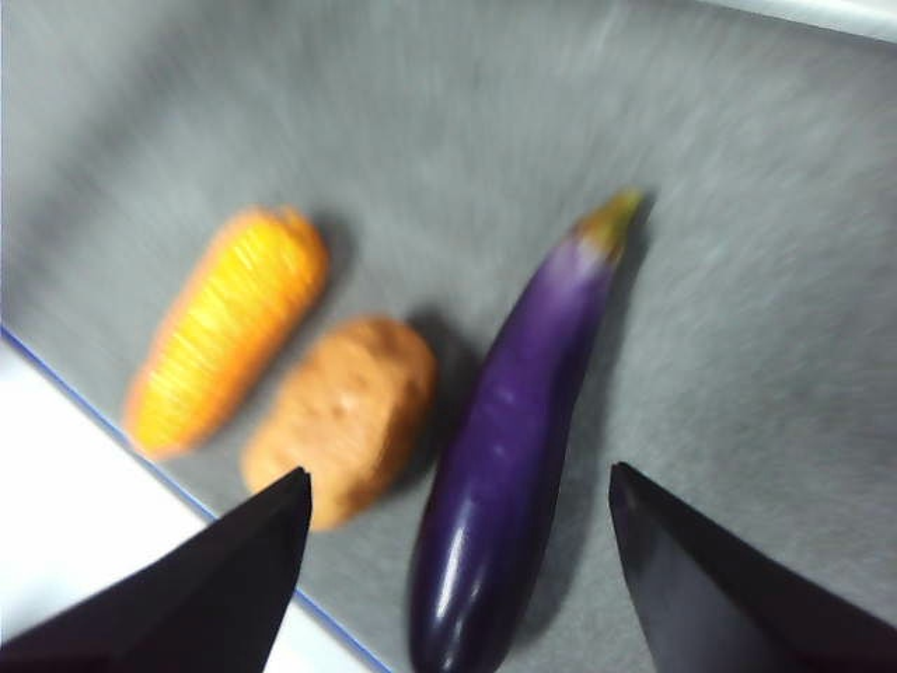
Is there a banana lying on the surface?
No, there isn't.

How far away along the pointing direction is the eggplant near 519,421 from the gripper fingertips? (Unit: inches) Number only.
3.8

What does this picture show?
It shows a purple eggplant, a brown potato-like item and an orange carrot-like item lying on a grey surface, with dark gripper fingers at the bottom edge.

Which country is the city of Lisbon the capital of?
Lisbon is the capital of Portugal.

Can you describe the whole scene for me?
Three pieces of produce, or toy versions of them, lie on a grey surface: an orange carrot-like one, a lumpy brown one and a long, shiny purple eggplant. Two dark gripper fingers reach in from the bottom of the view. A white area with a blue edge runs along the lower left.

